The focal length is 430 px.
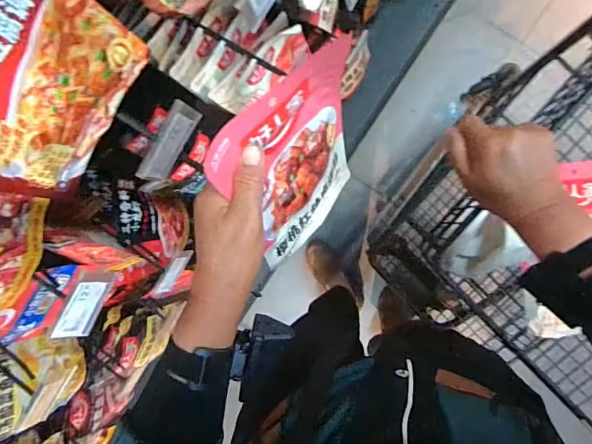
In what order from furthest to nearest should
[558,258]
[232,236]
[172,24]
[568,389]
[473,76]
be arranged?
[473,76], [172,24], [568,389], [558,258], [232,236]

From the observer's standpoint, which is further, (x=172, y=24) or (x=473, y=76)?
(x=473, y=76)

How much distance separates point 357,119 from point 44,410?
975mm

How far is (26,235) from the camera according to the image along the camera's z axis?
0.414 m

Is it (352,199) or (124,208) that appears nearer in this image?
(124,208)

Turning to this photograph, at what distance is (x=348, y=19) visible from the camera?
0.942 metres

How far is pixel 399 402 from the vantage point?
0.380 meters

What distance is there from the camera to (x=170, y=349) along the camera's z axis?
355 millimetres

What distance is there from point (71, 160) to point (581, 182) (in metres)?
0.653

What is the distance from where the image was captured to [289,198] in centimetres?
42.7

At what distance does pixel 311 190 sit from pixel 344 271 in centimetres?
90.2

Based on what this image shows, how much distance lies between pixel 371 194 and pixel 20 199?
3.468 feet

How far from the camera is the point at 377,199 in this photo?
133.3cm

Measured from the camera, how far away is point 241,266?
0.336 m

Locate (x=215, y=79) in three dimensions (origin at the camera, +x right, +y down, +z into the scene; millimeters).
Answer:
(-131, -231, 703)

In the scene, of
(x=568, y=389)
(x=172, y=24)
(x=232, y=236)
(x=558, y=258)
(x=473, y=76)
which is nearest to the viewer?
(x=232, y=236)

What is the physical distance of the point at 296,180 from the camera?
43.5 cm

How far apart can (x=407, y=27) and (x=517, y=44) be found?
13.60 inches

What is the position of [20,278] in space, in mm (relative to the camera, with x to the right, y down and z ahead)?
(-267, 55, 419)

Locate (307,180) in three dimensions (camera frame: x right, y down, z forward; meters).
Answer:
(0.012, -0.043, 0.449)

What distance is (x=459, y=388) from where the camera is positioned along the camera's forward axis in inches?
16.09

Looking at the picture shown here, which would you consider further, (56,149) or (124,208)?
(124,208)

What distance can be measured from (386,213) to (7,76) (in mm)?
1146
